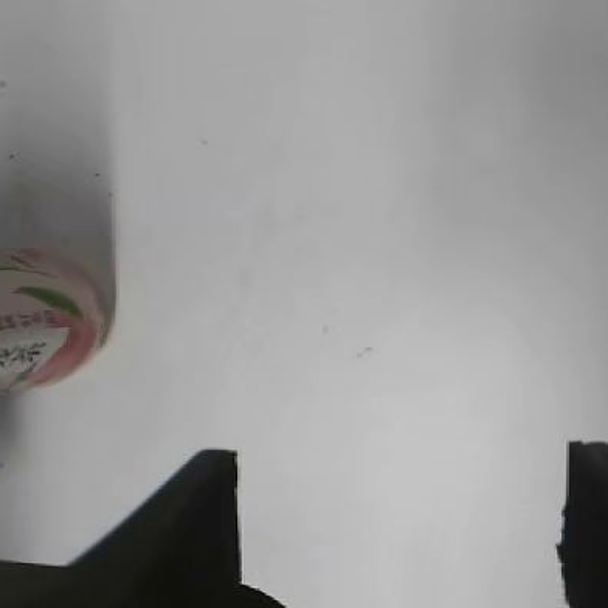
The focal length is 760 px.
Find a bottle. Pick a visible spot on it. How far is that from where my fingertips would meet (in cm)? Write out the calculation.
Where the fingertips would meet: at (402, 503), depth ≈ 12.1 cm
Bottle: at (5, 321), depth ≈ 29.0 cm
Ahead = object depth - fingertip depth = 29.0 - 12.1 = 16.9 cm
Right of the fingertips ≈ -15.2 cm
Down from the fingertips ≈ -3.4 cm
Total distance = sqrt(ahead^2 + right^2 + down^2) = sqrt(16.9^2 + (-15.2)^2 + (-3.4)^2) = 23.0 cm
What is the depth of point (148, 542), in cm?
8.9
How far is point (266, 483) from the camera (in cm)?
36.1
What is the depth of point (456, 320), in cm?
33.5
